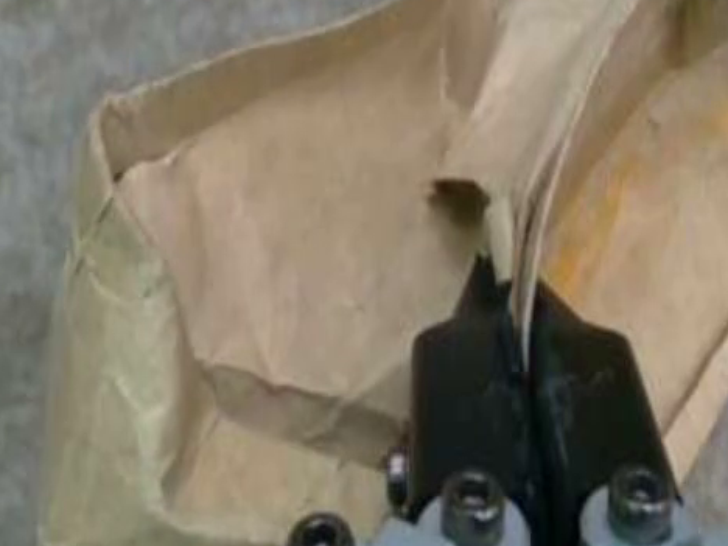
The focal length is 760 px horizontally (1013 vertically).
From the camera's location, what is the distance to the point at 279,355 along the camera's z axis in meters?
0.141

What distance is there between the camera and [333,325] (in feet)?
0.473

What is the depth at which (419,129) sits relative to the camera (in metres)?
0.159

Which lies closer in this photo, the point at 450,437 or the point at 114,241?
the point at 450,437

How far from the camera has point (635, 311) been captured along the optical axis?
15.3cm

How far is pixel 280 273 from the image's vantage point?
14.7 cm

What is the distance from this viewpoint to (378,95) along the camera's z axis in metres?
0.160

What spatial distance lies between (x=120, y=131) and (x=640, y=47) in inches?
3.92

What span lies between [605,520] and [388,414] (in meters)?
0.054

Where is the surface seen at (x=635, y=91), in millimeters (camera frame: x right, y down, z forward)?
(56, -28, 154)

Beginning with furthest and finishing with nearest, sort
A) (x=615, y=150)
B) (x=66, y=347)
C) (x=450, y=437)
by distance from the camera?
(x=615, y=150), (x=66, y=347), (x=450, y=437)

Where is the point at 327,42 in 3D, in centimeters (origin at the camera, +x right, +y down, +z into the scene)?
(-0.7, -3.5, 15.7)

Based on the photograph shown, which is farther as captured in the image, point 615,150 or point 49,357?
point 615,150

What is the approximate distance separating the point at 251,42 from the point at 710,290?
0.105m

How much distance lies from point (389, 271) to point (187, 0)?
6.1 centimetres

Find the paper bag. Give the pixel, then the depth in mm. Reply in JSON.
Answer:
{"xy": [315, 262], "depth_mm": 148}

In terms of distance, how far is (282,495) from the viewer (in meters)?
0.135

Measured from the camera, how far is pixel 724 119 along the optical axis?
163 millimetres
